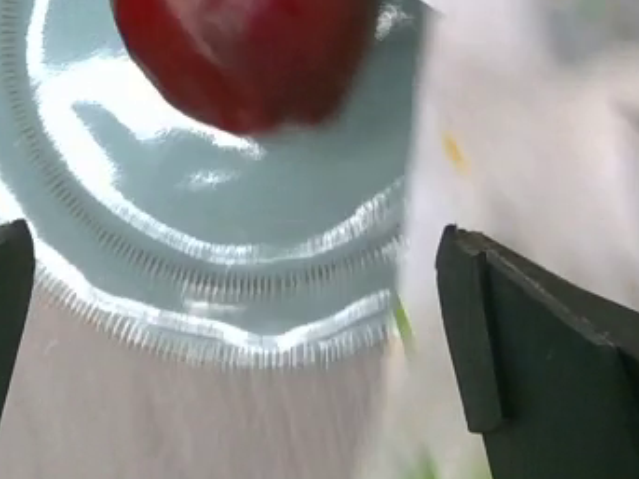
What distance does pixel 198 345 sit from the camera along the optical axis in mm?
293

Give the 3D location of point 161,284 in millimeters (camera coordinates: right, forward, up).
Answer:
(-62, 282, -17)

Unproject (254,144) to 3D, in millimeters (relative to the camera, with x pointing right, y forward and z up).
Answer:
(-24, 260, 34)

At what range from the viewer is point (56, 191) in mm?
268

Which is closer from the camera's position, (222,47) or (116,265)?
(222,47)

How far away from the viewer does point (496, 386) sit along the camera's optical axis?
0.422ft

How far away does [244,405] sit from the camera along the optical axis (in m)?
0.300

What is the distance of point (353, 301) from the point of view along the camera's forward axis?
0.273 metres

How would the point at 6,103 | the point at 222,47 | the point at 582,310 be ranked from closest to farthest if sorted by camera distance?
1. the point at 582,310
2. the point at 222,47
3. the point at 6,103

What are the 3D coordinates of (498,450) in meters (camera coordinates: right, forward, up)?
(0.030, 0.129, -0.035)

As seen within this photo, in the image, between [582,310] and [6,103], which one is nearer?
[582,310]

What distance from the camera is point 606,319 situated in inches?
3.99

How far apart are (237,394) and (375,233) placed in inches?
3.53

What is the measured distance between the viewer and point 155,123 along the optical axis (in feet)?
0.853

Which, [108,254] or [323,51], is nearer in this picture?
[323,51]

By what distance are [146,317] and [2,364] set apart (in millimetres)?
162

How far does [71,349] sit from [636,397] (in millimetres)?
260

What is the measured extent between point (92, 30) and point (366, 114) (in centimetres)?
10.3

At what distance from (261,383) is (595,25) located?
0.586 feet

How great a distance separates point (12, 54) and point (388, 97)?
0.138 metres

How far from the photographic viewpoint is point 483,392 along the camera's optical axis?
13.5 cm

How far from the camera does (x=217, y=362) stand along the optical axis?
0.295 metres

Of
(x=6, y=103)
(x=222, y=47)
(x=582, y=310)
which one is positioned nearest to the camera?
(x=582, y=310)
